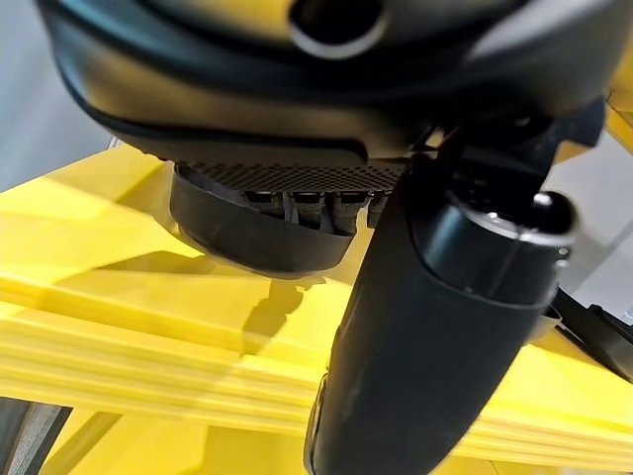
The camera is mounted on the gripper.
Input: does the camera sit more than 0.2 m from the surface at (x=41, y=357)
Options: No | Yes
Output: No
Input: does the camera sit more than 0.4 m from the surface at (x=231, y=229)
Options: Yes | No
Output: No
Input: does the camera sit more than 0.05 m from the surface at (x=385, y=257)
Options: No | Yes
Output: Yes
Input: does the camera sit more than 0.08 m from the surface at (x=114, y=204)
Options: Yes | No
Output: Yes
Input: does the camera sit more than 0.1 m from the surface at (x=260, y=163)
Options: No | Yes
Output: No
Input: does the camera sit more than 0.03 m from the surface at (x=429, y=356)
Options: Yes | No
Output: Yes
